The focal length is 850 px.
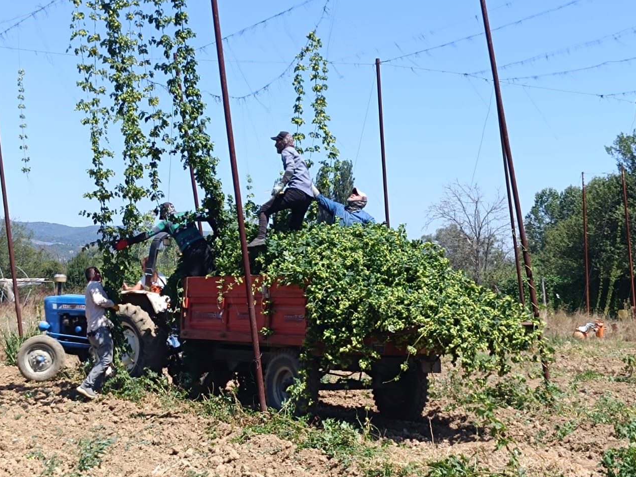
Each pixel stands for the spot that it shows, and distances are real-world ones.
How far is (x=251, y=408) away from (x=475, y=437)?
2.65m

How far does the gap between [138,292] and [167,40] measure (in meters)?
3.58

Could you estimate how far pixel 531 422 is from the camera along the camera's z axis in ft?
32.4

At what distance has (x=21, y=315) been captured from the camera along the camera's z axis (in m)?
19.5

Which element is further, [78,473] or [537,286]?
[537,286]

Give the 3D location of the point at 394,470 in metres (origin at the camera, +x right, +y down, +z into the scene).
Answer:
(0.63, 1.94, 7.07)

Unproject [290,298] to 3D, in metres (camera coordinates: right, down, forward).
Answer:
(-0.30, 0.67, 9.45)

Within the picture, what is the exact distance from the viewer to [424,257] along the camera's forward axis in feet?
30.5

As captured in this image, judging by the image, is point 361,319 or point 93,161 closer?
point 361,319

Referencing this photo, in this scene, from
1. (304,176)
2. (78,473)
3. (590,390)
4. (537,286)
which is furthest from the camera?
(537,286)

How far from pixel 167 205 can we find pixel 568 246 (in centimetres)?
3448

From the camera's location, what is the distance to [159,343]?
38.6ft

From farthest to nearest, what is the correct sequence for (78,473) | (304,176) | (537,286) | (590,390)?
1. (537,286)
2. (590,390)
3. (304,176)
4. (78,473)

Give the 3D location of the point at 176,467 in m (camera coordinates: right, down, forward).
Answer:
(-1.31, 2.12, 7.80)

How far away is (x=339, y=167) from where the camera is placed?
13.0 meters

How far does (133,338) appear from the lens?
11.9 meters

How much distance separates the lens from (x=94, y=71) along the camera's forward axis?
40.0ft

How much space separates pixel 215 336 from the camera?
10.7 meters

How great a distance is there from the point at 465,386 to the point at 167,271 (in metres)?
5.13

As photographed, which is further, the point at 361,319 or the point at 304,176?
the point at 304,176

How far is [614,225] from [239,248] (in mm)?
31656

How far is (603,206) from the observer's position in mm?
39644

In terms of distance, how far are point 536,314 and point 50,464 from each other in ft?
24.6
